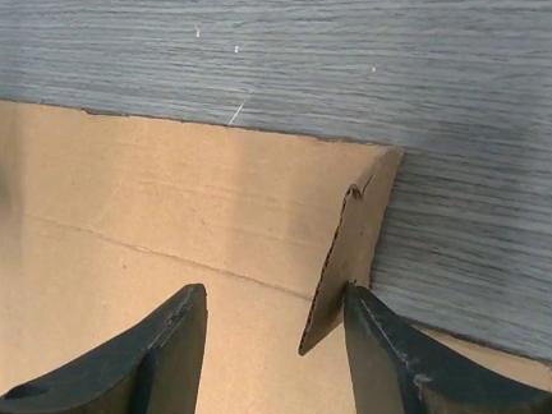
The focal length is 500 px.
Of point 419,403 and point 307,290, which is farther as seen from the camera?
point 307,290

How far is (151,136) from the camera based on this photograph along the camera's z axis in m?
0.23

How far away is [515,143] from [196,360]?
0.370ft

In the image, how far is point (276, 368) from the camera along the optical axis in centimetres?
20.2

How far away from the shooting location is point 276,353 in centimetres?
20.1

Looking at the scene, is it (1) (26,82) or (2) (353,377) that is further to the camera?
(1) (26,82)

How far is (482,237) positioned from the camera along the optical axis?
0.16m

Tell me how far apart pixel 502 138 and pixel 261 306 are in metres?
0.11

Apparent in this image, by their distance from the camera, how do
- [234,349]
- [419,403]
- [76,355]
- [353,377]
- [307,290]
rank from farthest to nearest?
[76,355]
[234,349]
[307,290]
[353,377]
[419,403]

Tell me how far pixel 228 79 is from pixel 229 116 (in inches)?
0.57

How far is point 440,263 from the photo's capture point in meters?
0.17

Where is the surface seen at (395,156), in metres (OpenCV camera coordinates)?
(0.040, -0.017, 0.167)

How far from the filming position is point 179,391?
4.29 inches

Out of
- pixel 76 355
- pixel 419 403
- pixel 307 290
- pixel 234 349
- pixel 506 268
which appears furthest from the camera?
pixel 76 355

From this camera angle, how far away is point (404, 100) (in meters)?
0.17

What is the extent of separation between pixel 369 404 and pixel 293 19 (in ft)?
0.45

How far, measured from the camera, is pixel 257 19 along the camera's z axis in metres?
0.19

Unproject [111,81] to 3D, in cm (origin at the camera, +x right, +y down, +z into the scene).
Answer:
(-7.6, -5.8, 23.6)

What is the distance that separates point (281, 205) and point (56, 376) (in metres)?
0.12

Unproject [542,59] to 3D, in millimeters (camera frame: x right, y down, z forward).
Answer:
(77, -43, 146)

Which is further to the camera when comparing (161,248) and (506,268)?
(161,248)

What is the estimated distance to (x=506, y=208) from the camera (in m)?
0.15

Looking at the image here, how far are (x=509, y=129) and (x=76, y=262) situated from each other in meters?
0.21
